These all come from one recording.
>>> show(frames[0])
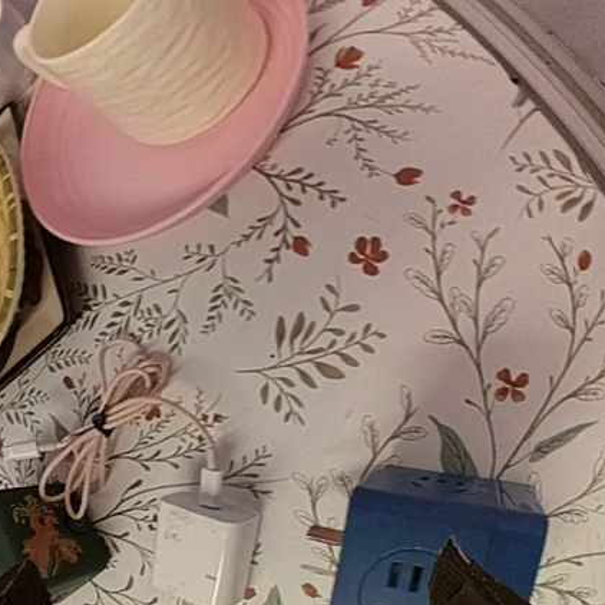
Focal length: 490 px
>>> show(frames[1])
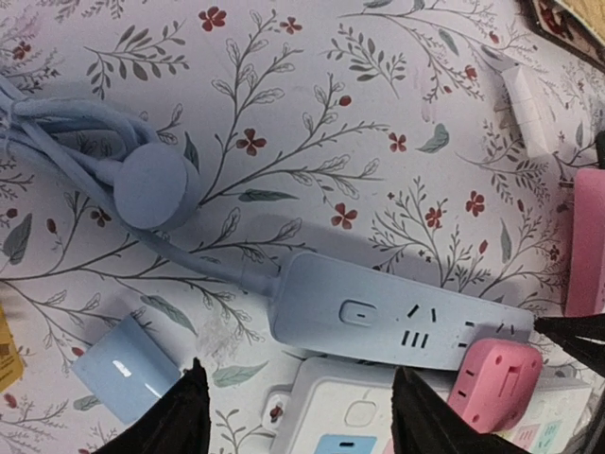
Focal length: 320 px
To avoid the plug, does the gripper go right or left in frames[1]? left
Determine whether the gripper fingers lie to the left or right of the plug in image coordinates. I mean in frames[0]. right
